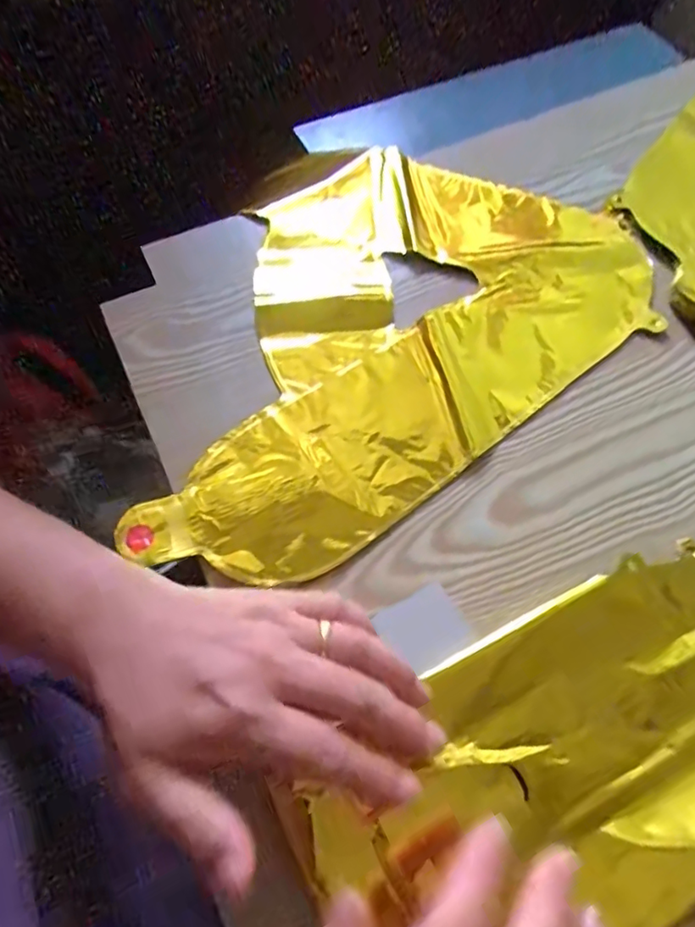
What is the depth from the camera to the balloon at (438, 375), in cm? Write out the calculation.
Edges: (132, 561), (608, 213)
Actual size across the line of sight ≈ 40.7 cm
Apparent size = sqrt((608 - 132)^2 + (561 - 213)^2) = 590 px
Focal length ≈ 560 px
Distance = focal length * actual size / apparent size = 560 * 40.7 / 590 = 38.6 cm
